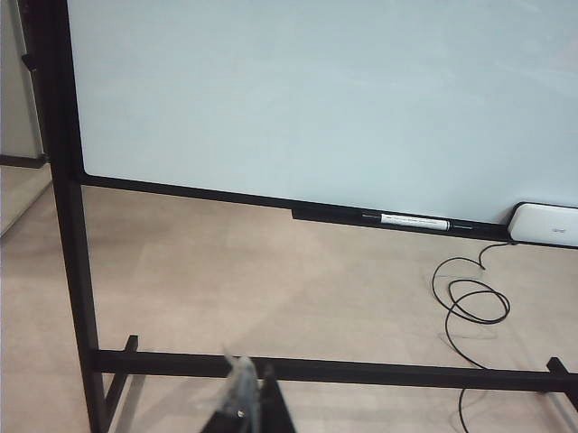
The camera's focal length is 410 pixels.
pixel (31, 234) to pixel (268, 364) depth separation: 2.5 ft
pixel (209, 303) range from camera: 4.5 ft
pixel (465, 31) observed depth: 1.6 ft
direct distance pixel (31, 234)–pixel (508, 409): 5.7 ft
pixel (508, 409) z-depth: 3.9 ft
pixel (403, 355) camera distance: 4.3 ft
sensor-to-pixel (322, 299) distance: 4.9 ft
range pixel (209, 303) to pixel (465, 31): 3.7 ft
